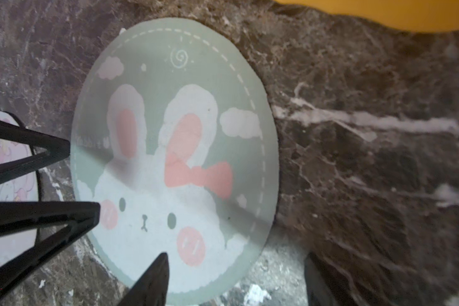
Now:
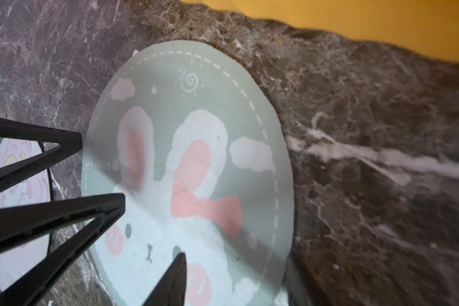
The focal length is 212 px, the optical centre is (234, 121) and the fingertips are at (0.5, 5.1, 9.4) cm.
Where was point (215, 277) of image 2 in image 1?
[209, 237]
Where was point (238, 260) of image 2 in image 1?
[230, 219]
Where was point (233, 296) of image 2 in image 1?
[225, 251]
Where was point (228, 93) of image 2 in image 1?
[218, 67]
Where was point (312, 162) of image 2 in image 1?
[295, 127]
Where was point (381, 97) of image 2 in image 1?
[353, 66]
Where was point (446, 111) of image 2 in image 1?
[406, 77]
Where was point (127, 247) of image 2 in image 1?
[122, 219]
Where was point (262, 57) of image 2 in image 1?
[249, 33]
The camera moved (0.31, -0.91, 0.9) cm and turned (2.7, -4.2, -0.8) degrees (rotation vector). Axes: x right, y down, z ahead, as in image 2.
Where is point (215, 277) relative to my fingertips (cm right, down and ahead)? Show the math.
Match in image 1: (209, 237)
Lens distortion: small
Corrected for the turn = (209, 237) rotated by (-2.7, 4.2, 0.8) degrees = (222, 249)
Shift in y = 249 - 277 = -28 px
Pixels from centre = 249 - 121 = 128 px
Depth = (focal length * move down - pixels from centre * move ahead) / shift = (212 * (-0.91) - 128 * 0.9) / (-28) = (-192.92 - 115.2) / (-28) = -308.12 / (-28) = 11.0 cm
Right of the camera: about -1.0 cm
Down from the camera: about 7.6 cm
Offset = (right, down, depth) - fingertips = (-1.0, 7.6, 11.0) - (0.5, 5.1, 9.4) = (-1.5, 2.5, 1.6) cm
Between the fingers? no
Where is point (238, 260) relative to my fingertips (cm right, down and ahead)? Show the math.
Match in image 1: (230, 219)
Lens distortion: small
Corrected for the turn = (230, 219) rotated by (-2.7, 4.2, 0.8) degrees = (244, 232)
Shift in y = 232 - 260 = -28 px
Pixels from centre = 232 - 121 = 111 px
Depth = (focal length * move down - pixels from centre * move ahead) / shift = (212 * (-0.91) - 111 * 0.9) / (-28) = (-192.92 - 99.9) / (-28) = -292.82 / (-28) = 10.5 cm
Right of the camera: about 0.2 cm
Down from the camera: about 6.4 cm
Offset = (right, down, depth) - fingertips = (0.2, 6.4, 10.5) - (0.5, 5.1, 9.4) = (-0.3, 1.3, 1.1) cm
Between the fingers? maybe
